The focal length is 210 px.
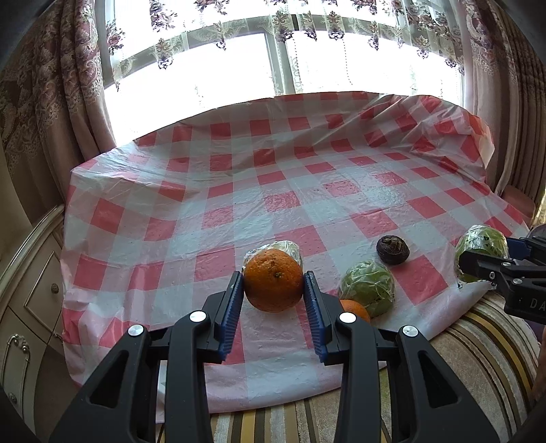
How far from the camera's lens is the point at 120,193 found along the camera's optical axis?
1.057 feet

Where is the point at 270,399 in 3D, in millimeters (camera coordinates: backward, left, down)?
(-126, 3, 139)

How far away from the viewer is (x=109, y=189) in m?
0.304

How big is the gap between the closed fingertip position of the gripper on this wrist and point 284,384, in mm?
95

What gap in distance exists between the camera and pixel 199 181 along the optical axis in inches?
18.60

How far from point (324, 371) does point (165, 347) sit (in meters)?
0.135

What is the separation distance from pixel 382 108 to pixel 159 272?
0.700 m

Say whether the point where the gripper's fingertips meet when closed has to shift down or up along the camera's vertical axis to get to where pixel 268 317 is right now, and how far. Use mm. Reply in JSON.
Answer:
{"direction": "down", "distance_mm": 55}

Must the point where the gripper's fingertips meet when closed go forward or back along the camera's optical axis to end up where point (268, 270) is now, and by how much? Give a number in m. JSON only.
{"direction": "back", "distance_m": 0.018}

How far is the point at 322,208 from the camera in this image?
0.325 meters

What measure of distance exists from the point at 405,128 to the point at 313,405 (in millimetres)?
643

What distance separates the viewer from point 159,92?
1.693 feet

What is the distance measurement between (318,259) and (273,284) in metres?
0.143

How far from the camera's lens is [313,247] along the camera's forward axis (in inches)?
10.29

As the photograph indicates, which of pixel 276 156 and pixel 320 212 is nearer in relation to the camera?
pixel 320 212

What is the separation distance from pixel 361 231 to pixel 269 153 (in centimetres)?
35.3

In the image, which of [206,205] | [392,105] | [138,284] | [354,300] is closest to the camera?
[354,300]

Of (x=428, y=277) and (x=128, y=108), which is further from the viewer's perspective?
(x=128, y=108)

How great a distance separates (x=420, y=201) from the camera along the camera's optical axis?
29.8 centimetres

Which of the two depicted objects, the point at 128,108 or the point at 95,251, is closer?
the point at 95,251

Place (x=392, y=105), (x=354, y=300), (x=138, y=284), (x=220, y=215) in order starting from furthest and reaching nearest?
(x=392, y=105) > (x=220, y=215) > (x=138, y=284) > (x=354, y=300)

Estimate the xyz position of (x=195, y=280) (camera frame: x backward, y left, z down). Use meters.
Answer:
(-0.246, 0.099, 0.068)

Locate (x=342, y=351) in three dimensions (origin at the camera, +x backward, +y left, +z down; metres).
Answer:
(-0.062, -0.024, 0.044)

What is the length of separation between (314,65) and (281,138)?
1.068ft

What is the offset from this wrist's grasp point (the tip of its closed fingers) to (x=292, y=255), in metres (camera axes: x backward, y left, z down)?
(-0.072, -0.018, -0.007)

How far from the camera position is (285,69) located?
575 mm

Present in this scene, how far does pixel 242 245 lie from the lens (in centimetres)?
28.6
